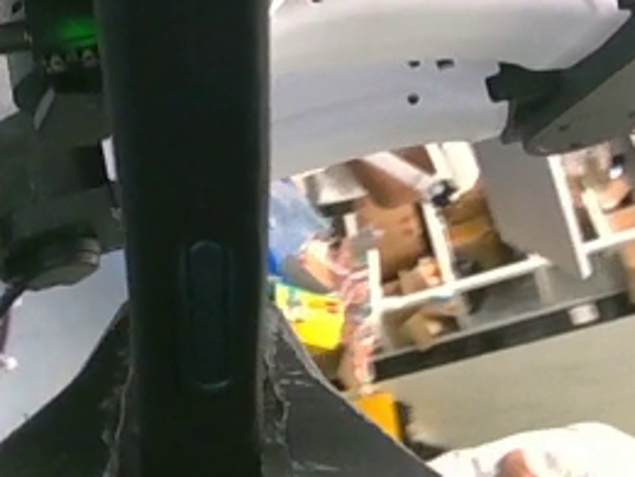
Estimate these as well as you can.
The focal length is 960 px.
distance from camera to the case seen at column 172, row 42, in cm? 7.0 centimetres.
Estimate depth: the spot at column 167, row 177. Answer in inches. 3.0 inches.
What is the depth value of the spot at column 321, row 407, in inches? 3.9 inches.
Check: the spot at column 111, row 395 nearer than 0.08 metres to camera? No.
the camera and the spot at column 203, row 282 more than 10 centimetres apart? No.
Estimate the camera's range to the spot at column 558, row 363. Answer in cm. 437.2 centimetres.
